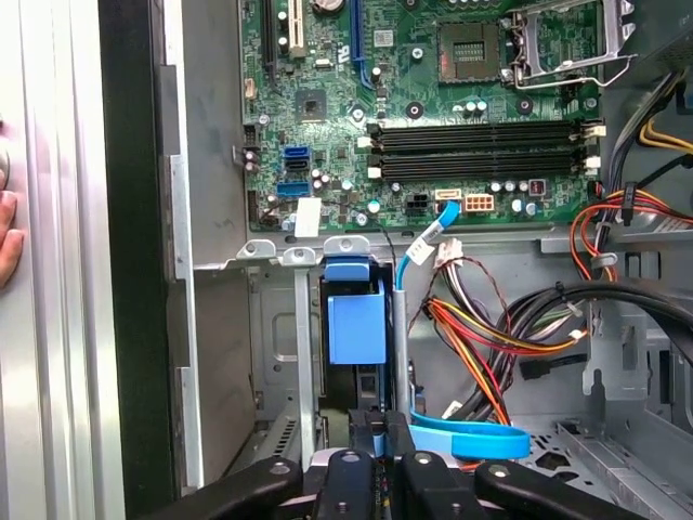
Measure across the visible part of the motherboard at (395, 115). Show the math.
Real size ≈ 24.3 cm
Edge pixels: (244, 115), (598, 115)
Size in the image = 598 − 244 = 354 px
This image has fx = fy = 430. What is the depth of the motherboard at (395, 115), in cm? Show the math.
Depth = focal length × real size / size in the image = 430 × 24.3 / 354 = 29.5 cm
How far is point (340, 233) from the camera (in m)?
0.30
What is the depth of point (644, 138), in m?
0.26
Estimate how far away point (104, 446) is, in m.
0.34
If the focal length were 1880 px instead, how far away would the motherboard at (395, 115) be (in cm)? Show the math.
Depth = focal length × real size / size in the image = 1880 × 24.3 / 354 = 129.1 cm
